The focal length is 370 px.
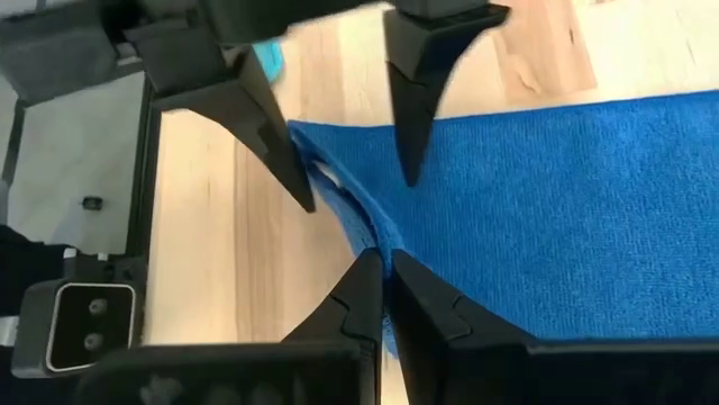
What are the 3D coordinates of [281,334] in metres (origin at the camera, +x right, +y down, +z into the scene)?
(-0.042, 0.072, 0.198)

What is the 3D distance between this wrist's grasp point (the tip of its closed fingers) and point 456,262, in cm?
7.8

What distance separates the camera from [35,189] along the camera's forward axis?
59.03 inches

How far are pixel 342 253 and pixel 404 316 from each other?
0.116 meters

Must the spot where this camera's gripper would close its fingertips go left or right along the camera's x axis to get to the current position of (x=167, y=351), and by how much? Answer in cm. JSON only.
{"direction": "left", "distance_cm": 2.8}

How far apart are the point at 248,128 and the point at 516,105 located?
13.9cm

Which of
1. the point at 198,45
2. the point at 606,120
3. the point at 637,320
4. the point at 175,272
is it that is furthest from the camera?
the point at 175,272

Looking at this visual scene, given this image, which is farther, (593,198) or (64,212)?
(64,212)

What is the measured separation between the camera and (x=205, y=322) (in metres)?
0.213

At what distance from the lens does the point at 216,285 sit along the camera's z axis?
218 mm

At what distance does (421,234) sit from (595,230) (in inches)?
3.11

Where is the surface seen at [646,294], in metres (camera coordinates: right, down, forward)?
(0.123, 0.039, 0.154)

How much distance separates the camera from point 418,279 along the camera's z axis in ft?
0.274

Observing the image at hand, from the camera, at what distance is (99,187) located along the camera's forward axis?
1395mm

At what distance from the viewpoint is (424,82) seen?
5.32 inches

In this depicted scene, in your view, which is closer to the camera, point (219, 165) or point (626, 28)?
point (626, 28)

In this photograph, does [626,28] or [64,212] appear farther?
[64,212]

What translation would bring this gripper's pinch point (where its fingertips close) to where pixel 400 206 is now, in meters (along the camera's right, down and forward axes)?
(0.012, -0.016, 0.083)

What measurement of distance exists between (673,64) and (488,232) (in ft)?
0.397

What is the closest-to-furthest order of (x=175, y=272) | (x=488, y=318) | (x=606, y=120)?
(x=488, y=318) < (x=606, y=120) < (x=175, y=272)

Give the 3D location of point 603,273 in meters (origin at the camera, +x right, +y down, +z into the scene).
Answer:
(0.109, 0.032, 0.160)

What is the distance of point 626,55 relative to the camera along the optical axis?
7.19 inches

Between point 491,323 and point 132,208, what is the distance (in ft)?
0.853

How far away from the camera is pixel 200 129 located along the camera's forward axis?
25.2 cm

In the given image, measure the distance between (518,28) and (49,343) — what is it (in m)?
0.293

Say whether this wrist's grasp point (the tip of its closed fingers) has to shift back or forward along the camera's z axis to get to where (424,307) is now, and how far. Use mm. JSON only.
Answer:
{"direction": "back", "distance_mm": 38}

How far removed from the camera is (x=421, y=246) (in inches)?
7.23
